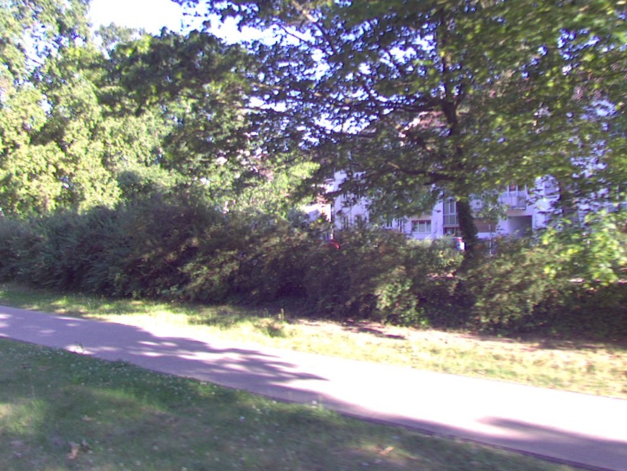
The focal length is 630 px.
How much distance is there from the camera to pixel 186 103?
13.0 m

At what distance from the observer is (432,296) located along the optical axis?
31.3 feet

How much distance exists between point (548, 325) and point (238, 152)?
7.17 metres

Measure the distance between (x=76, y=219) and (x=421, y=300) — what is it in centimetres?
1008

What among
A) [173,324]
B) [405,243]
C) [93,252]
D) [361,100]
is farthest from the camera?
[93,252]

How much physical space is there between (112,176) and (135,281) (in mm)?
22791

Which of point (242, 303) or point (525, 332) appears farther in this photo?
point (242, 303)

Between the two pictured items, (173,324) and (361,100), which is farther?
(361,100)

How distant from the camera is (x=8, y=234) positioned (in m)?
20.8

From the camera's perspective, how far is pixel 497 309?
8685 millimetres

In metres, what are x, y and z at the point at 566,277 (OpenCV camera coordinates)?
(3.35, 0.54, 8.22)

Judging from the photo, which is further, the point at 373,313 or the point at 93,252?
the point at 93,252

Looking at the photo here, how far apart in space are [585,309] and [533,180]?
4.18m

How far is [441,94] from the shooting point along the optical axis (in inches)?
421

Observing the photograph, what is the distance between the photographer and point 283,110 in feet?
38.6

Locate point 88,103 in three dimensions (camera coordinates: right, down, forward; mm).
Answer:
(-10610, -6009, 30148)

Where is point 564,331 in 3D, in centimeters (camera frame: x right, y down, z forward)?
(302, 112, 747)

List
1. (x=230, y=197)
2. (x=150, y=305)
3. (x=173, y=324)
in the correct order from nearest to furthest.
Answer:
(x=173, y=324) → (x=150, y=305) → (x=230, y=197)

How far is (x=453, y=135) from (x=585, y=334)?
435cm

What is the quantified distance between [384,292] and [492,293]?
5.13 feet

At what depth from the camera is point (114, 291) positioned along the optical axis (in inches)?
587

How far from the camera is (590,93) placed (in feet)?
40.3

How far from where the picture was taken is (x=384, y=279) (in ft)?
30.5
